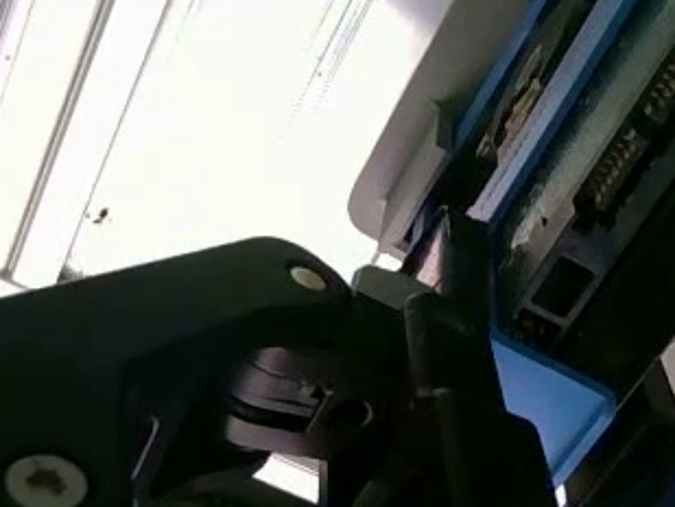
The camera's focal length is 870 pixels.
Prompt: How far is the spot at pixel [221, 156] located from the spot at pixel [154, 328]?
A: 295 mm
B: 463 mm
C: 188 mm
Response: C

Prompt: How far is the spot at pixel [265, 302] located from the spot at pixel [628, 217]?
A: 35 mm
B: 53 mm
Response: B

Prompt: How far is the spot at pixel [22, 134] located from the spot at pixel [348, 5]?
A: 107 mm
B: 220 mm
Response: A

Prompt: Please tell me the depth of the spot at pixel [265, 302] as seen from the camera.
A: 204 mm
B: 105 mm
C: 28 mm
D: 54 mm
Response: B

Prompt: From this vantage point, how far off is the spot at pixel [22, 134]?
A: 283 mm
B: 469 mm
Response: A

